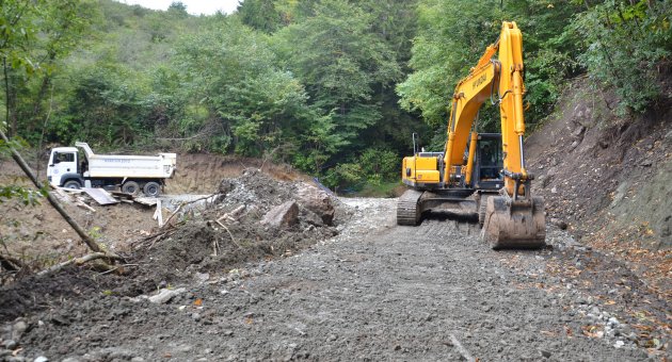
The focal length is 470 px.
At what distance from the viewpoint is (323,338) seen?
3.57 m

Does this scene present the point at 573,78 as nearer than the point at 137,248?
No

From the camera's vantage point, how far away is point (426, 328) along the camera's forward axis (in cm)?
379

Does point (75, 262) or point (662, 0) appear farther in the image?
point (662, 0)

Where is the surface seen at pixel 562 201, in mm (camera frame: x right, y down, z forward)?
(4838, 444, 10094)

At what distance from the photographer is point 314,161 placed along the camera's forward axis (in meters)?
25.1

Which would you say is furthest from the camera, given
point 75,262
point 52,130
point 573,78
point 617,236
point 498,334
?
point 52,130

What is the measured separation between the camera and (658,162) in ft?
26.4

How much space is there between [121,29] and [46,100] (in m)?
16.4

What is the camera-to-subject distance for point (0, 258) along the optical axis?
4.52m

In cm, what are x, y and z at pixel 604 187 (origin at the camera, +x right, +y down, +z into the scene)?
(520, 13, 917)

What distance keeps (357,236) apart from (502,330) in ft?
16.6

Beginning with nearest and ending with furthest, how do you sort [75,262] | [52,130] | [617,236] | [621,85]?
[75,262] → [617,236] → [621,85] → [52,130]

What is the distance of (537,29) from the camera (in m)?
14.4

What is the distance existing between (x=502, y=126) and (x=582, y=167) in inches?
188

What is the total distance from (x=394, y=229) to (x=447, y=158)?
186 cm

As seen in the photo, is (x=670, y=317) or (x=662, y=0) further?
(x=662, y=0)

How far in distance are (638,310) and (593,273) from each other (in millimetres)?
1274

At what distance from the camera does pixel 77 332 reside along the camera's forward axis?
350cm

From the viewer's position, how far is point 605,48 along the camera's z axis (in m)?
8.59

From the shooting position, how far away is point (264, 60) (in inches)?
969

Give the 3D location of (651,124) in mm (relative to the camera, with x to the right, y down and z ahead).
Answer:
(6083, -1101, 9125)

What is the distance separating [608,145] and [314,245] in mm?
6852
